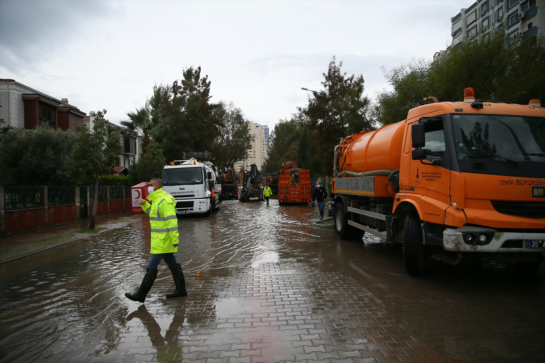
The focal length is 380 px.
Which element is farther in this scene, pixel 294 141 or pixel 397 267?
pixel 294 141

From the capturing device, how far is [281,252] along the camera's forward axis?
30.6 feet

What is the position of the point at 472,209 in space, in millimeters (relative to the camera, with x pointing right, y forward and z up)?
(2847, 5375, -398)

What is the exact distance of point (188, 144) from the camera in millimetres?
33438

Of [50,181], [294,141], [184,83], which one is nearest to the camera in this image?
[50,181]

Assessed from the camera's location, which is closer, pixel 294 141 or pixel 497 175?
pixel 497 175

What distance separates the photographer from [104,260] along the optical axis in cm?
866

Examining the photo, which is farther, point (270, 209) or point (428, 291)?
point (270, 209)

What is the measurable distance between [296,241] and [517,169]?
6.63 m

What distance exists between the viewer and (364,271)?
7.29m

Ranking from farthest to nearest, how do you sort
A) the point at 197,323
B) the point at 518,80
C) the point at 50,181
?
the point at 50,181, the point at 518,80, the point at 197,323

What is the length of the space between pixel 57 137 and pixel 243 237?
16.8 m

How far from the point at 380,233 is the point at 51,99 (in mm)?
35859

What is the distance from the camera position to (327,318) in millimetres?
4723

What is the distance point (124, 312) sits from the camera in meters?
5.13

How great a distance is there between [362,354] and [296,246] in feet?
21.0

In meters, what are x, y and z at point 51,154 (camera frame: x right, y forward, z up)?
(-12.92, 22.00, 1.60)

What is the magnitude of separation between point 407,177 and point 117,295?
5339 millimetres

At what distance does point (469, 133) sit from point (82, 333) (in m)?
6.05

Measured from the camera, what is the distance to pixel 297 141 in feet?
127

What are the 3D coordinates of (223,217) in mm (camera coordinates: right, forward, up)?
(-2498, 19109, -1831)

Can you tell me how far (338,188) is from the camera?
459 inches

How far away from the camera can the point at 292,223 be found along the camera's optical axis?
1600 centimetres
